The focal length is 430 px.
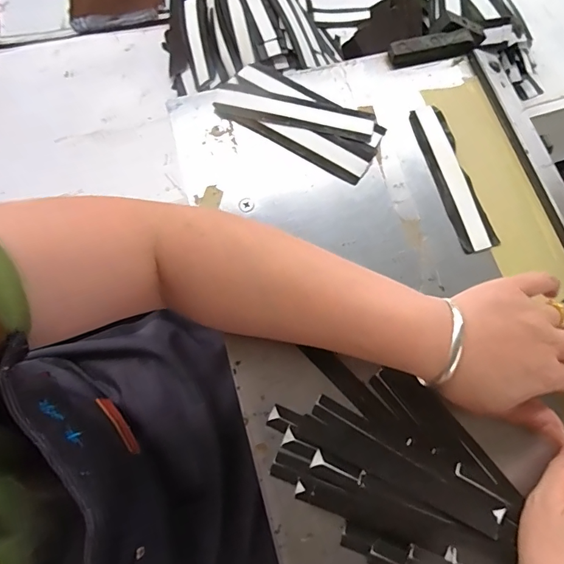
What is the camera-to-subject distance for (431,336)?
259mm

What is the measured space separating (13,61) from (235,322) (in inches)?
19.38

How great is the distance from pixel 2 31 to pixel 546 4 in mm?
712

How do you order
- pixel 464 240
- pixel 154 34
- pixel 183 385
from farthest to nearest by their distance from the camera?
1. pixel 154 34
2. pixel 183 385
3. pixel 464 240

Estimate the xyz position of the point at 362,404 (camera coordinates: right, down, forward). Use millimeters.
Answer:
(60, 89, 315)

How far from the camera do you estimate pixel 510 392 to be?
266mm

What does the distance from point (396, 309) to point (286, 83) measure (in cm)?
24.1

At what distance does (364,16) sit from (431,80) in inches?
9.10

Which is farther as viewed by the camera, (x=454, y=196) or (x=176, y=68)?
(x=176, y=68)

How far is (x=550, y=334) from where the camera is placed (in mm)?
269

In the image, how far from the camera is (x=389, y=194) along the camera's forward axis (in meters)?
0.355

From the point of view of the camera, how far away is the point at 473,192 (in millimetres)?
353

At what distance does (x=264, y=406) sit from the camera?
0.317 metres

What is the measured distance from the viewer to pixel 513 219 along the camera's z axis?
1.129ft

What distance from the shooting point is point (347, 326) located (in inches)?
10.57

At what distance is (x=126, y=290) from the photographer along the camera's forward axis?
27.6cm

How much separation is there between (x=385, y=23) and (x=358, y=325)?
426mm

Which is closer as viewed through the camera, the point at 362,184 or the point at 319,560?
the point at 319,560

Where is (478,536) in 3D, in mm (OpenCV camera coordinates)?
(126, 162, 274)

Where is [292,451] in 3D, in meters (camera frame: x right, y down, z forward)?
(0.009, 0.116, 0.307)

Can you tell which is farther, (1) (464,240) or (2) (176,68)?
(2) (176,68)

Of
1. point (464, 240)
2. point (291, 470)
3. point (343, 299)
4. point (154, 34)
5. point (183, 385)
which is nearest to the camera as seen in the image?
point (343, 299)

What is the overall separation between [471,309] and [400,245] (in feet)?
0.296
